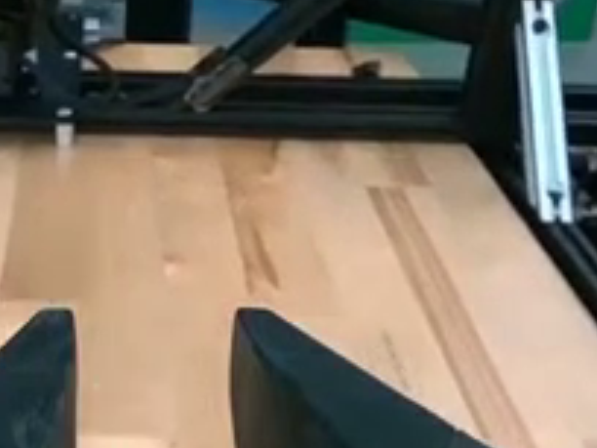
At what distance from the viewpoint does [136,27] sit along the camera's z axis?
3.344 ft

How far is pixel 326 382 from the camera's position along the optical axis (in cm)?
8.9

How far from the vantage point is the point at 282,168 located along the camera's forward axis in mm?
682

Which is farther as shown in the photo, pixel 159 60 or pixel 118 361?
pixel 159 60

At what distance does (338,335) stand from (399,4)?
0.444 meters

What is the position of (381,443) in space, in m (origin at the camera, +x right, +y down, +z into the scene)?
(0.006, 0.017, 0.077)

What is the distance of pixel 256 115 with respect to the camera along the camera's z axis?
2.333 feet

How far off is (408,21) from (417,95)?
0.148m

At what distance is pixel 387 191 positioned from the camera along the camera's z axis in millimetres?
673

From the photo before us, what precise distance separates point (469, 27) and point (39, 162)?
41.6 centimetres

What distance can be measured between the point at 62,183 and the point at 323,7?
221mm

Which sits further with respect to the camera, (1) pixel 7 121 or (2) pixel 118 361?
(1) pixel 7 121

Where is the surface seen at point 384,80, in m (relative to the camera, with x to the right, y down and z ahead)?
(0.064, -0.115, 0.791)

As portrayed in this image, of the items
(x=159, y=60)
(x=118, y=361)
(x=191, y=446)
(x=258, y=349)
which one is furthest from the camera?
(x=159, y=60)

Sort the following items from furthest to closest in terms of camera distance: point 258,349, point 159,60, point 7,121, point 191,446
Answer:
1. point 159,60
2. point 7,121
3. point 191,446
4. point 258,349

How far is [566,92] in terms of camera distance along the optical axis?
2.613ft

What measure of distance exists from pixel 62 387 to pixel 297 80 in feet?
2.300

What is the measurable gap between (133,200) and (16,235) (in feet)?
0.283

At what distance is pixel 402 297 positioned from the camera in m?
0.570

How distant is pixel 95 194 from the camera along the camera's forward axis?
24.29 inches

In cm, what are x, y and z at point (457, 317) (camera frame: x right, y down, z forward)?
(8.3, 5.1, 56.2)

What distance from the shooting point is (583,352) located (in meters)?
0.550

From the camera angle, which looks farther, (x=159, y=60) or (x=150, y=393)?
(x=159, y=60)
